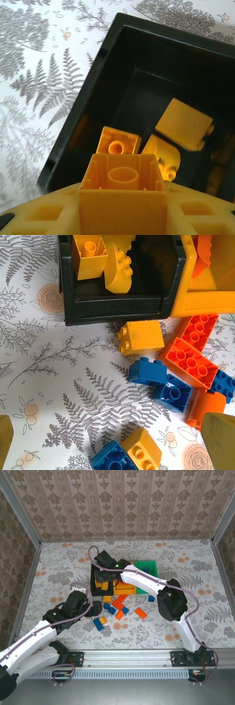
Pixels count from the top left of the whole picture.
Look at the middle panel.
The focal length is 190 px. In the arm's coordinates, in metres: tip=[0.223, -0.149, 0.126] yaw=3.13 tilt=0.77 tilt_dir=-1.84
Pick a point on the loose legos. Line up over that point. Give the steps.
Loose legos: at (189, 360)
Going straight down, the gripper lands at: (80, 416)
Error right in the picture ≈ 0.125 m
Error up in the picture ≈ 0.060 m
Picture right, in the arm's axes = (cos(yaw), sin(yaw)) = (cos(3.13), sin(3.13)) = (-1.000, 0.012)
Picture up, in the arm's axes = (-sin(yaw), cos(yaw)) = (-0.012, -1.000)
Move = error right · picture right + error up · picture up = 0.125 · (-1.000, 0.012) + 0.060 · (-0.012, -1.000) = (-0.126, -0.058) m
Target = tip + move = (0.223, -0.149) + (-0.126, -0.058) = (0.097, -0.207) m
Distance to move = √((-0.126)² + (-0.058)²) = 0.139 m
Lined up already (within 0.02 m)? 0.139 ≥ 0.02, so no
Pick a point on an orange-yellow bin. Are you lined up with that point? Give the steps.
Orange-yellow bin: at (219, 301)
Going straight down, the gripper lands at: (80, 416)
Error right in the picture ≈ 0.159 m
Error up in the picture ≈ 0.128 m
Picture right, in the arm's axes = (cos(yaw), sin(yaw)) = (cos(3.13), sin(3.13)) = (-1.000, 0.012)
Picture up, in the arm's axes = (-sin(yaw), cos(yaw)) = (-0.012, -1.000)
Move = error right · picture right + error up · picture up = 0.159 · (-1.000, 0.012) + 0.128 · (-0.012, -1.000) = (-0.161, -0.126) m
Target = tip + move = (0.223, -0.149) + (-0.161, -0.126) = (0.062, -0.275) m
Distance to move = √((-0.161)² + (-0.126)²) = 0.204 m
Lined up (within 0.02 m)? 0.204 ≥ 0.02, so no
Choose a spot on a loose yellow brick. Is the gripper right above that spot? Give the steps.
Loose yellow brick: at (140, 337)
Going straight down, the gripper lands at: (80, 416)
Error right in the picture ≈ 0.059 m
Error up in the picture ≈ 0.080 m
Picture right, in the arm's axes = (cos(yaw), sin(yaw)) = (cos(3.13), sin(3.13)) = (-1.000, 0.012)
Picture up, in the arm's axes = (-sin(yaw), cos(yaw)) = (-0.012, -1.000)
Move = error right · picture right + error up · picture up = 0.059 · (-1.000, 0.012) + 0.080 · (-0.012, -1.000) = (-0.060, -0.079) m
Target = tip + move = (0.223, -0.149) + (-0.060, -0.079) = (0.163, -0.228) m
Distance to move = √((-0.060)² + (-0.079)²) = 0.099 m
Lined up (within 0.02 m)? 0.099 ≥ 0.02, so no
